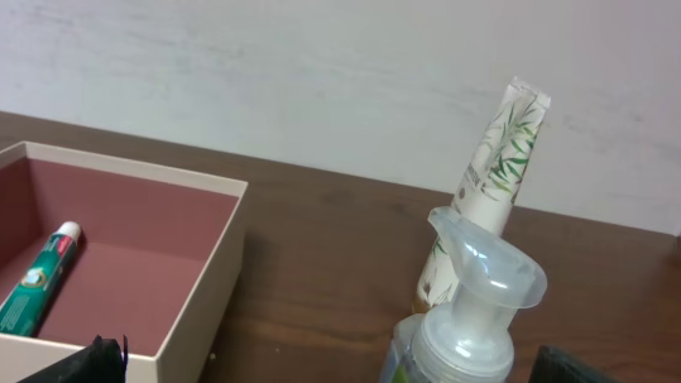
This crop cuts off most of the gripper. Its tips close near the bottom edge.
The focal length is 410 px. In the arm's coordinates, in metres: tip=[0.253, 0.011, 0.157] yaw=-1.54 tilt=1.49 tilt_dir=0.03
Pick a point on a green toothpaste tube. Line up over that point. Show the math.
Green toothpaste tube: at (17, 317)
Spot straight below the gripper: below the picture
Offset right in the picture ≈ -0.196 m
Offset up in the picture ≈ 0.143 m
Picture right, in the arm's axes = (cos(yaw), sin(yaw)) = (cos(-1.54), sin(-1.54)) = (0.031, -1.000)
Picture up, in the arm's axes = (-sin(yaw), cos(yaw)) = (1.000, 0.031)
Move = offset right × picture right + offset up × picture up = -0.196 × (0.031, -1.000) + 0.143 × (1.000, 0.031) = (0.137, 0.200) m
Goal = tip + move = (0.253, 0.011) + (0.137, 0.200) = (0.390, 0.211) m
Distance to move = √(0.137² + 0.200²) = 0.242 m
Lined up before the move (within 0.02 m)? 0.242 ≥ 0.02, so no
